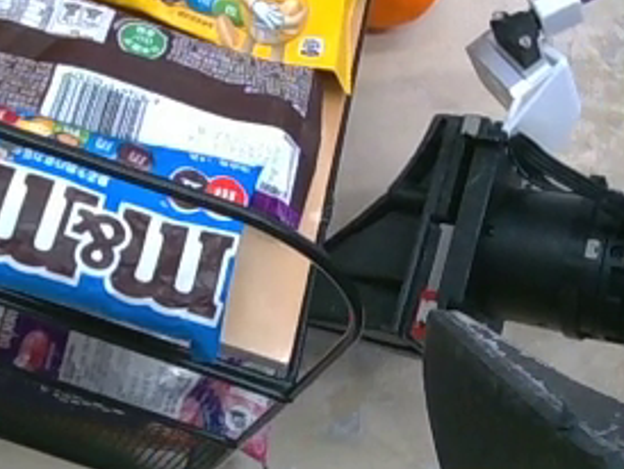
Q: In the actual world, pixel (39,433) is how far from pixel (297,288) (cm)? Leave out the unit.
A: 15.9
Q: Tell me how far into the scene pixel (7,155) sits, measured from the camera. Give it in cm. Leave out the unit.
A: 23.7
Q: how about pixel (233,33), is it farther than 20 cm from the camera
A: yes
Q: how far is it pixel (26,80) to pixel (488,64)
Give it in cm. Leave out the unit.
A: 21.4
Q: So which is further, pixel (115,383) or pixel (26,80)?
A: pixel (115,383)
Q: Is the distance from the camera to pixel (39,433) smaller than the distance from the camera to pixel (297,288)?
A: no
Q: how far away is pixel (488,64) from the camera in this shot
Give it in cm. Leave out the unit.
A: 39.8
